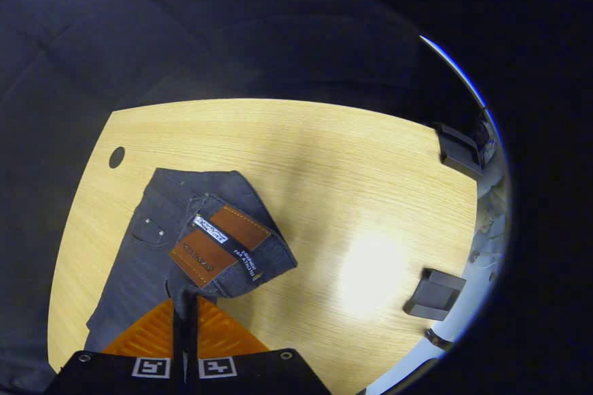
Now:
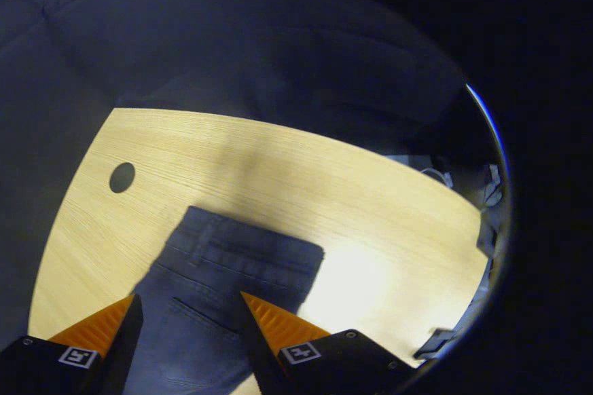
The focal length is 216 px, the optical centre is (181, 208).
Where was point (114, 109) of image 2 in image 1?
[113, 112]
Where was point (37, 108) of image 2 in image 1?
[54, 117]
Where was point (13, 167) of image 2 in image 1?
[40, 159]
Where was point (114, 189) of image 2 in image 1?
[112, 166]
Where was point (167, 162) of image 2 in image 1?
[144, 141]
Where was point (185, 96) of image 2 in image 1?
[167, 97]
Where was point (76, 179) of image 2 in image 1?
[88, 166]
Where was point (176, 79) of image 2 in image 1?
[157, 85]
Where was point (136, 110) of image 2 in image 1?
[130, 110]
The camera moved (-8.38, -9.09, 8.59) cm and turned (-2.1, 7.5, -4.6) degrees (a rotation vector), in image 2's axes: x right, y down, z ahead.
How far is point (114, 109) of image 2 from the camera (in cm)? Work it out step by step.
Same point in image 1: (113, 112)
Lens distortion: too large to triangulate
Depth by eye ≈ 35.8 cm
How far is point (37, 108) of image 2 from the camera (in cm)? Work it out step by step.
Same point in image 1: (54, 117)
Lens distortion: too large to triangulate
Depth by eye ≈ 24.5 cm
